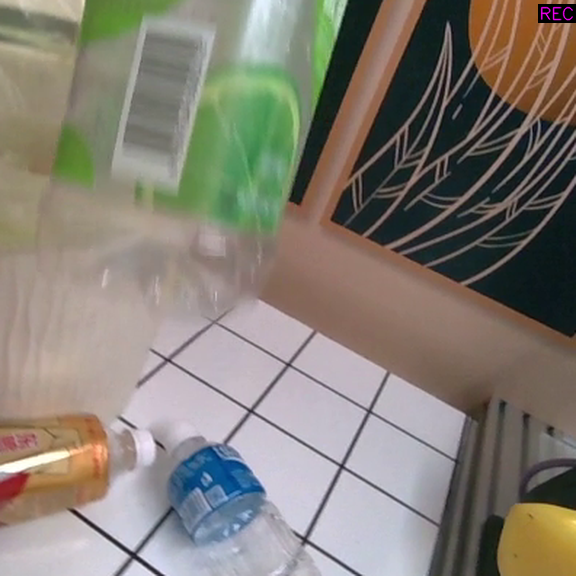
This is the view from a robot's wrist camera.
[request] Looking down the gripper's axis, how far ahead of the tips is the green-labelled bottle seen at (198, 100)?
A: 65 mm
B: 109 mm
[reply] A
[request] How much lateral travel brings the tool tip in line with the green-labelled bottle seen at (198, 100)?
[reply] Left 4 mm.
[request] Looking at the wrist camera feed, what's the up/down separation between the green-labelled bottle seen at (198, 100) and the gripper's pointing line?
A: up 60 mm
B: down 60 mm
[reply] A
